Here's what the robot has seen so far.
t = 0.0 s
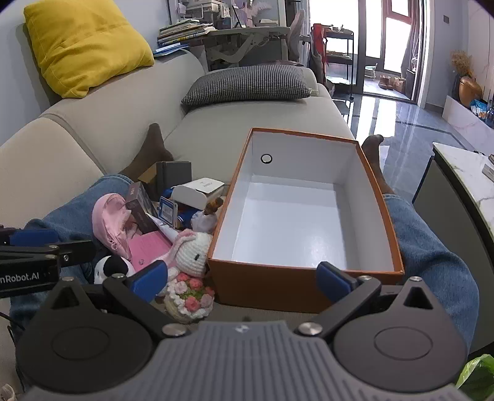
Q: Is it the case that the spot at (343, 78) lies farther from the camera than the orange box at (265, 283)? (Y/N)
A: Y
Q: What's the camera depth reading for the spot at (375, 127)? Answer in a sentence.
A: The depth is 1.65 m.
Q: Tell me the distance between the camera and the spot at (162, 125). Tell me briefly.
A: Maybe 0.73 m.
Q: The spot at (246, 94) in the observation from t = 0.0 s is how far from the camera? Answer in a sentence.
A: I'd say 0.82 m.
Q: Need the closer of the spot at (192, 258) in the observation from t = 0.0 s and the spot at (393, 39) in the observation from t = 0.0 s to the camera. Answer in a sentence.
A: The spot at (192, 258) in the observation from t = 0.0 s is nearer.
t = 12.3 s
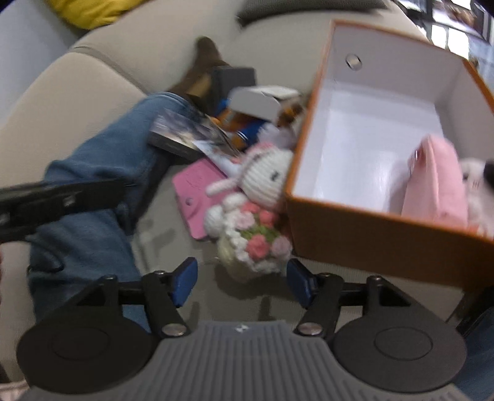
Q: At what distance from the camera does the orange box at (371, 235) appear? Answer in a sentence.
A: The camera is 0.13 m from the orange box at (371, 235).
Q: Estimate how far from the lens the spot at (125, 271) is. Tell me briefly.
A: Depth: 0.24 m.
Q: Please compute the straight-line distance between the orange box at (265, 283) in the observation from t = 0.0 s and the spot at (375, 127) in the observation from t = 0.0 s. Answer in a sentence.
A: That's roughly 1.96 m.
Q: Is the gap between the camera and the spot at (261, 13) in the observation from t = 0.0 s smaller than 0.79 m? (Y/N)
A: N
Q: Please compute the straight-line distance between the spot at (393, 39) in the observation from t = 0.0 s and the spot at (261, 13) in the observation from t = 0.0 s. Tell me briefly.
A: 2.42 m or so.
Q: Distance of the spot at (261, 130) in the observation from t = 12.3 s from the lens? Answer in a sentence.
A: It's roughly 0.24 m from the lens.
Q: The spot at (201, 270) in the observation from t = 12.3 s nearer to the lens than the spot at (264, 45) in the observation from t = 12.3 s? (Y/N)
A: Y
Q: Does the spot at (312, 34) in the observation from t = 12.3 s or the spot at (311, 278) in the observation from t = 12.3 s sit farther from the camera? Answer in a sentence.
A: I think the spot at (312, 34) in the observation from t = 12.3 s.
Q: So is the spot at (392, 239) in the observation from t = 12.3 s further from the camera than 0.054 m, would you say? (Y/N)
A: Y
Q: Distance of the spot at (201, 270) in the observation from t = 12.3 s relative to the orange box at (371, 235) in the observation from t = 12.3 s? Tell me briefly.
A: Roughly 0.18 m in a straight line.
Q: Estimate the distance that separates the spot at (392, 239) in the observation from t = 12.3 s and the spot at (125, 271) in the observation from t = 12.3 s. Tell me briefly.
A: Just about 0.26 m.
